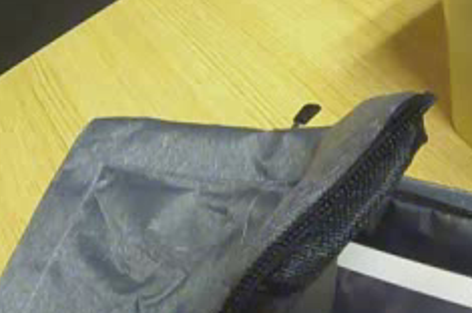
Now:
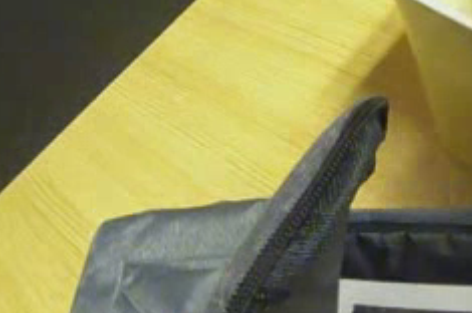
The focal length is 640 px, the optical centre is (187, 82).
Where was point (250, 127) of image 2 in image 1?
[262, 55]
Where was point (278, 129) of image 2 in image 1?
[290, 63]
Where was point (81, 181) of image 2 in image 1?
[84, 75]
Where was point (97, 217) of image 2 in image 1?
[90, 114]
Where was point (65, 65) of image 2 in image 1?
out of view
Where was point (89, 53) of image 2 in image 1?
out of view
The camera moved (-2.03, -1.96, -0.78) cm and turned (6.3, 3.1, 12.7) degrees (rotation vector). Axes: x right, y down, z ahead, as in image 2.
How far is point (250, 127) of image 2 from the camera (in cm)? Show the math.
Same point in image 1: (262, 55)
Lens distortion: too large to triangulate
Depth ≈ 53.7 cm
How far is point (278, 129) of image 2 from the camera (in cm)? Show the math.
Same point in image 1: (290, 63)
Lens distortion: too large to triangulate
Depth ≈ 52.4 cm
